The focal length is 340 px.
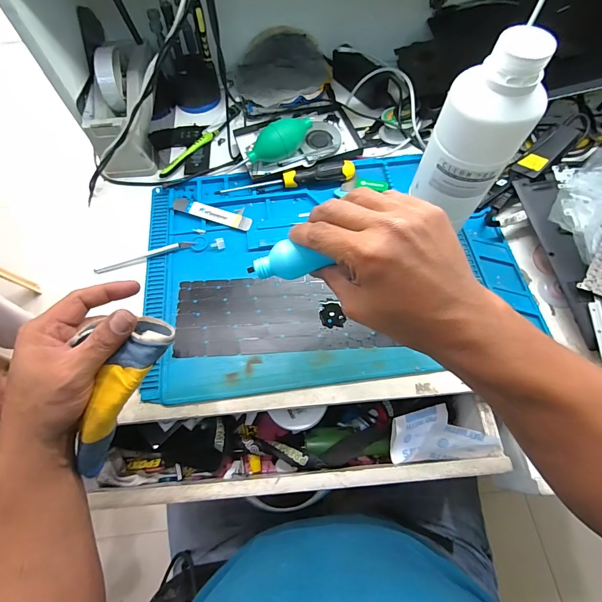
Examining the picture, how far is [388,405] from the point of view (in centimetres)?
42.6

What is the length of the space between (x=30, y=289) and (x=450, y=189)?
54.93 inches

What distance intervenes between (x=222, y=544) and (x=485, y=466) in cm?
36.9

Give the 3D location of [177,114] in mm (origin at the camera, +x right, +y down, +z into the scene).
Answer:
(-211, -319, 567)

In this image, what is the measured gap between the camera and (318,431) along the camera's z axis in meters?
0.448

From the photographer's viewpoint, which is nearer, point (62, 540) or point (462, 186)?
point (62, 540)

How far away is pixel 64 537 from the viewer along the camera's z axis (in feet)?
0.947

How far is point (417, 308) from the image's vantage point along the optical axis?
22.0 cm

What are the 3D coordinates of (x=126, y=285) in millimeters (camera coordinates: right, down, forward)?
(-165, -15, 319)

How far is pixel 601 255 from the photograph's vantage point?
41.3 centimetres

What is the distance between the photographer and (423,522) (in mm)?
486

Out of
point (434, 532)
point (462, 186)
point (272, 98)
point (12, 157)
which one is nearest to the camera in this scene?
point (462, 186)

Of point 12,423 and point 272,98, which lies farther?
point 272,98

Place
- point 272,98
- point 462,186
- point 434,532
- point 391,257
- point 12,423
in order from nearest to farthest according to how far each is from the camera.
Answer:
1. point 391,257
2. point 12,423
3. point 462,186
4. point 434,532
5. point 272,98

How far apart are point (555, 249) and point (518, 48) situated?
259 millimetres

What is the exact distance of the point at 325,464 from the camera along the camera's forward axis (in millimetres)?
414

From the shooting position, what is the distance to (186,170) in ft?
1.689

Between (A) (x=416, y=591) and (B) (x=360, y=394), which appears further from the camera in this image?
(B) (x=360, y=394)

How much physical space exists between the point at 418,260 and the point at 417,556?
0.316m

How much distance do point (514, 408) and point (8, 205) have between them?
7.202 feet

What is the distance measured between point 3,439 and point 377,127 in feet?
1.956

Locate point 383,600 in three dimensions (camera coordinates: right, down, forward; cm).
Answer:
(6.2, 22.7, 27.5)

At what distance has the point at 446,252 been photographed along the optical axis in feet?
0.737
